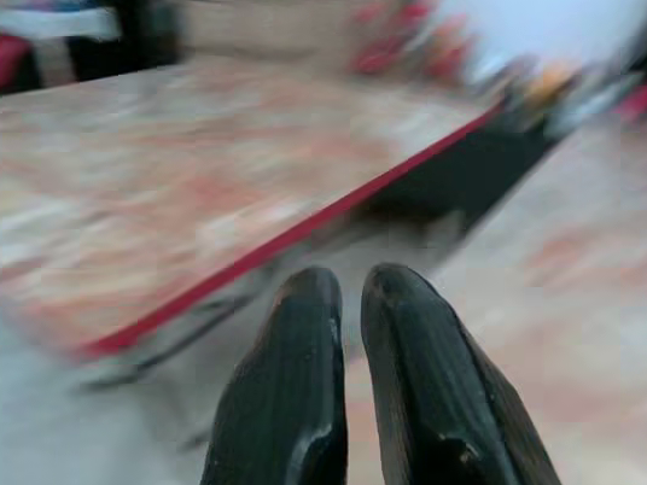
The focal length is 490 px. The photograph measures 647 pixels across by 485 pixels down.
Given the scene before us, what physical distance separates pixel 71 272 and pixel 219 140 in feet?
1.420

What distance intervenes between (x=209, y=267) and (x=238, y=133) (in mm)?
446

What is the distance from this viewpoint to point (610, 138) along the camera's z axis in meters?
0.909

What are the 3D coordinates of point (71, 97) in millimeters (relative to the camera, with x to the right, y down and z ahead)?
(-493, -285, 953)

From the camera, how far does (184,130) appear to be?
842 millimetres

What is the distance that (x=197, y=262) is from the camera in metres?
0.457

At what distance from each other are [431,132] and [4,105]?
31.97 inches

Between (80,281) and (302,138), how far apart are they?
1.637ft

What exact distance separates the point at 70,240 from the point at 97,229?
2.8 cm

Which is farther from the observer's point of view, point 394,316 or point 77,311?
point 77,311

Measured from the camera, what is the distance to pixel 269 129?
0.859 meters

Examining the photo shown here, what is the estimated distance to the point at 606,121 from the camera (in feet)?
3.245

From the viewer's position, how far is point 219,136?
0.833m

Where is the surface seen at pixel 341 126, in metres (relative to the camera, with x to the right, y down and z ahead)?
(0.031, -0.210, 0.893)

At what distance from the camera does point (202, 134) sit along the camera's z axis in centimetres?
83.9

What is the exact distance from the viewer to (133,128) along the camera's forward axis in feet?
2.781

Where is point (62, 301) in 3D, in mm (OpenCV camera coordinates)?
(-219, 49, 405)

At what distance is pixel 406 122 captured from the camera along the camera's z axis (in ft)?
2.905

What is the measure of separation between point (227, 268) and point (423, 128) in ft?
1.756
